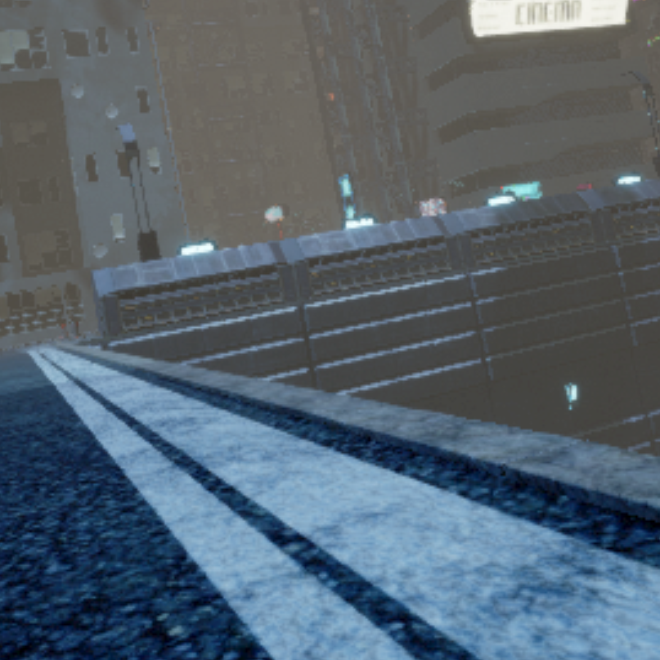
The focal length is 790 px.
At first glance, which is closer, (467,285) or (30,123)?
(467,285)

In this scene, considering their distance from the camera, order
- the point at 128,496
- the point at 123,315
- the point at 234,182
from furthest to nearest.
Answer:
the point at 234,182 > the point at 123,315 > the point at 128,496

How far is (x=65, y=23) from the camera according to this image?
34748 millimetres

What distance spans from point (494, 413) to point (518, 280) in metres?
4.50

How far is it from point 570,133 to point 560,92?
7.60 feet

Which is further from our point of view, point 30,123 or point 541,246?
point 30,123

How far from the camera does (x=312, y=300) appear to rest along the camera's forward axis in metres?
24.7

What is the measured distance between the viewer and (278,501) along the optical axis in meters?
2.24

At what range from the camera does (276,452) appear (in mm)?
2898

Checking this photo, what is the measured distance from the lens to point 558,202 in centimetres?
2886

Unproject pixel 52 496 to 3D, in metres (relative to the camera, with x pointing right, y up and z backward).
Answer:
(-0.98, -0.57, -2.77)

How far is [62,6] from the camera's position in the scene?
114 feet

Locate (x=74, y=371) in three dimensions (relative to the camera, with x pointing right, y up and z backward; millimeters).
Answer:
(-3102, -461, -9338)

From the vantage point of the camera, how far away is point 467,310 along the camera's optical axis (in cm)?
2637

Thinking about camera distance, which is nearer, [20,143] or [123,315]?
[123,315]

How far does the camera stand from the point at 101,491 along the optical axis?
2.72 m

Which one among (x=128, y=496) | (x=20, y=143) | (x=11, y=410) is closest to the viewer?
(x=128, y=496)

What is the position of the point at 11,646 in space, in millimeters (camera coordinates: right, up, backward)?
(-619, -597, -1541)

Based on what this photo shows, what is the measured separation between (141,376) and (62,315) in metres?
30.5

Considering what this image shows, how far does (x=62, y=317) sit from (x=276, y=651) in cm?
3570

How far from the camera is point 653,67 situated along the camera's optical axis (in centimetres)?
5827

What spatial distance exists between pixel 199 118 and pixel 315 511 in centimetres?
6397

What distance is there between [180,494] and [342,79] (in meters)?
53.0
